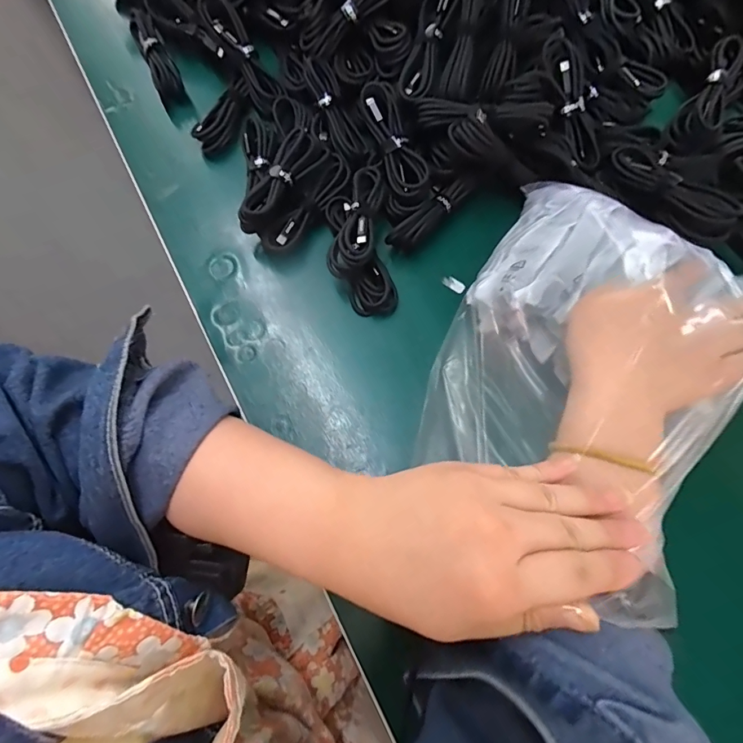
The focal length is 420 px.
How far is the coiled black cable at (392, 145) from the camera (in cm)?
38.1
